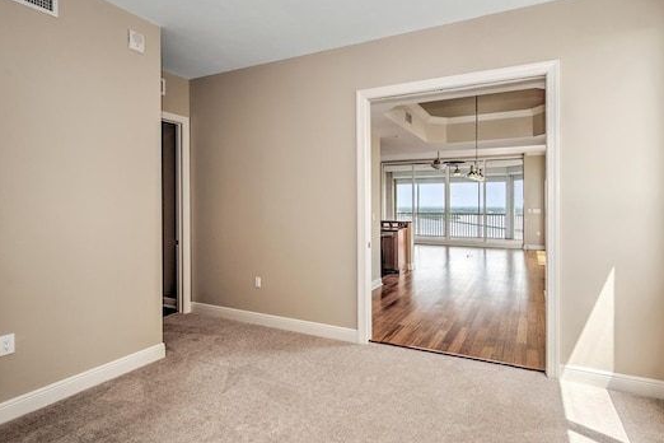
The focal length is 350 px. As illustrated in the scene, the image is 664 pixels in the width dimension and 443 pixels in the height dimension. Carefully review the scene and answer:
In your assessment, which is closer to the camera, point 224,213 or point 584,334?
point 584,334

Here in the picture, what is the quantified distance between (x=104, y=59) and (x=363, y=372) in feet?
9.68

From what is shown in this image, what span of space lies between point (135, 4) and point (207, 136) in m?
1.54

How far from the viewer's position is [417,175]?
35.5ft

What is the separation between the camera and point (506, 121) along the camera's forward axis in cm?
666

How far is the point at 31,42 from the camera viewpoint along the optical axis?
2.29 meters

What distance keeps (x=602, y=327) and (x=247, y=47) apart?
11.9ft

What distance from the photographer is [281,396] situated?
2382mm

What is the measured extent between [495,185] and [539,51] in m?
8.10

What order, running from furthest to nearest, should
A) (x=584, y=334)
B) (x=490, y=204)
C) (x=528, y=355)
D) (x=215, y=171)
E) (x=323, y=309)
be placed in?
(x=490, y=204)
(x=215, y=171)
(x=323, y=309)
(x=528, y=355)
(x=584, y=334)

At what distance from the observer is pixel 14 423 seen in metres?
2.24

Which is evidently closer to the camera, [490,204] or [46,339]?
[46,339]

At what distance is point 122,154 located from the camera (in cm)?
279

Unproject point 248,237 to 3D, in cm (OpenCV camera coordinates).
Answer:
(-86, 16, 383)

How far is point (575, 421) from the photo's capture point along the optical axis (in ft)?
6.41

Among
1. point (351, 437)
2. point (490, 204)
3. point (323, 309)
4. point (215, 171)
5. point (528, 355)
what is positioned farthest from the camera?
point (490, 204)

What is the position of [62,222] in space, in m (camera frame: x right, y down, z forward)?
(-1.74, 0.00, 2.48)

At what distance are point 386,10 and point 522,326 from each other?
3.18m

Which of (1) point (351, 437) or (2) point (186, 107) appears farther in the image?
(2) point (186, 107)

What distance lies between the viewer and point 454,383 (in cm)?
243

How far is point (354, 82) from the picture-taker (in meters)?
3.13

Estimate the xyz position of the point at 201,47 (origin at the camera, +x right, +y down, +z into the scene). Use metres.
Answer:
(-1.19, -1.61, 3.33)

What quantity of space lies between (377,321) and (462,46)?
274 cm
